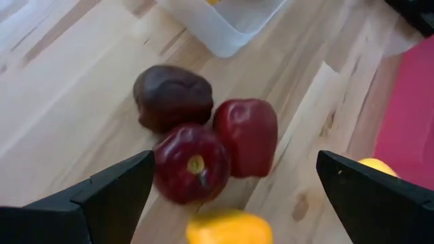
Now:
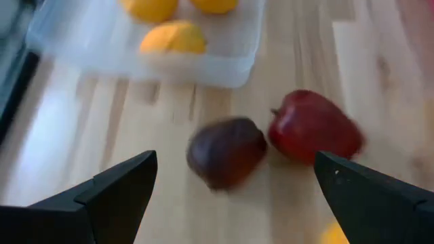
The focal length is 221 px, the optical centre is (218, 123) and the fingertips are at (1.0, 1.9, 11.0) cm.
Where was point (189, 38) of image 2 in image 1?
out of view
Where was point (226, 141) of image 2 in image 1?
[180, 88]
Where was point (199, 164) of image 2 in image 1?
[145, 92]
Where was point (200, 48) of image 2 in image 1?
[212, 0]
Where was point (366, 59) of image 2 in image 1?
[323, 106]
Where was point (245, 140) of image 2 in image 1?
[197, 99]
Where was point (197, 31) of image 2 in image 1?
out of view
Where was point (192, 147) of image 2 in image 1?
[148, 74]
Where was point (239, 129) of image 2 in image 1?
[197, 86]
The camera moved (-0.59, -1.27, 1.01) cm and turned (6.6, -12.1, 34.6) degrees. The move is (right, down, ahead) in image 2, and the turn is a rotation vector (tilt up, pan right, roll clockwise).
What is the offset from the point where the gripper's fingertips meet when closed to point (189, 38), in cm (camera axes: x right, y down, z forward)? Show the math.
In image 1: out of view, so can't triangulate
Depth: about 24.0 cm
Right of the camera = (x - centre x) * depth / focal length = (189 - 218) * 24.0 / 221 = -3.1 cm
Down from the camera = (y - centre y) * depth / focal length = (38 - 123) * 24.0 / 221 = -9.2 cm
Offset = (right, down, depth) - fingertips = (-3.1, -9.2, 24.0) - (1.0, 1.9, 11.0) = (-4.1, -11.1, 13.0) cm
Would the fingertips close on that exact spot? no
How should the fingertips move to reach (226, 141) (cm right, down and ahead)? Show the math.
In image 1: (180, 88)
Lens distortion: small
Without the rotation = (180, 88) rotated by (-6.6, 12.1, -34.6) degrees = (219, 126)
Parallax in y = 126 - 141 = -15 px
Pixels from centre = 126 - 123 = 3 px
Depth = (focal length * move down - pixels from centre * move ahead) / parallax = (221 * (-1.27) - 3 * 1.01) / (-15) = (-280.67 - 3.03) / (-15) = -283.7 / (-15) = 18.9 cm
Right of the camera = (x - centre x) * depth / focal length = (226 - 218) * 18.9 / 221 = 0.7 cm
Down from the camera = (y - centre y) * depth / focal length = (141 - 123) * 18.9 / 221 = 1.5 cm
Offset = (right, down, depth) - fingertips = (0.7, 1.5, 18.9) - (1.0, 1.9, 11.0) = (-0.3, -0.4, 7.9) cm
Would the fingertips close on that exact spot? no
